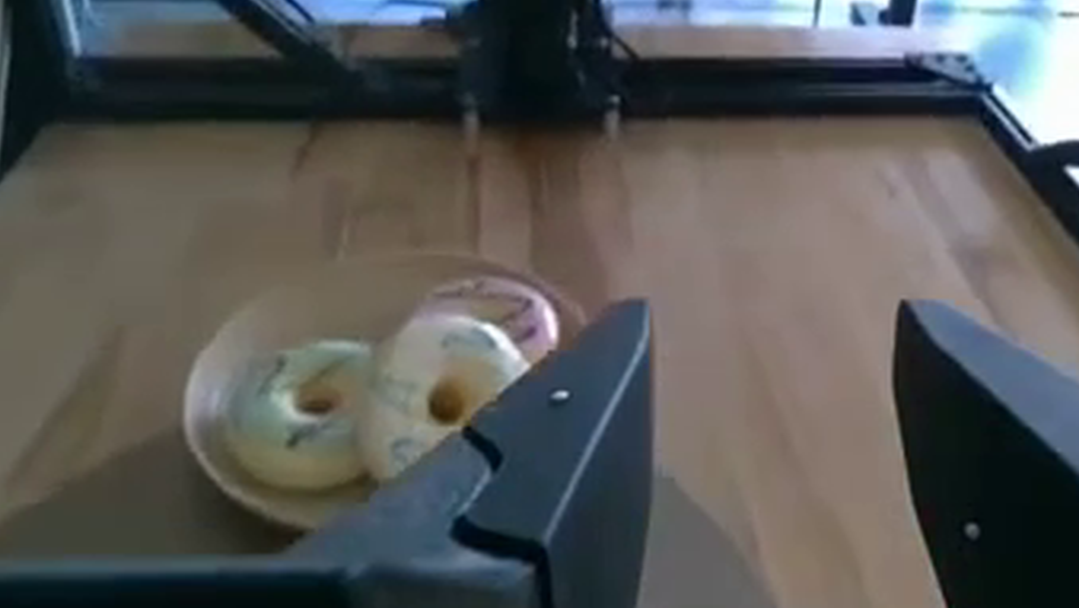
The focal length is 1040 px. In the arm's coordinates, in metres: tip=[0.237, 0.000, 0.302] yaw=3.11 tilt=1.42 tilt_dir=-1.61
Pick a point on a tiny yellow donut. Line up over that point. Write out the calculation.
Tiny yellow donut: pixel (303, 393)
Spot straight below the gripper: below the image
Error right in the image: about -0.185 m
Error up in the image: about 0.292 m
Image right, in the arm's axes = (cos(yaw), sin(yaw)) = (cos(3.11), sin(3.11)) = (-1.000, 0.032)
Image up, in the arm's axes = (-sin(yaw), cos(yaw)) = (-0.032, -1.000)
Move = error right * image right + error up * image up = -0.185 * (-1.000, 0.032) + 0.292 * (-0.032, -1.000) = (0.176, -0.298) m
Goal = tip + move = (0.237, 0.000) + (0.176, -0.298) = (0.413, -0.298) m
Length of the move = sqrt(0.176^2 + (-0.298)^2) = 0.346 m
Lined up already (within 0.02 m)? 0.346 >= 0.02, so no
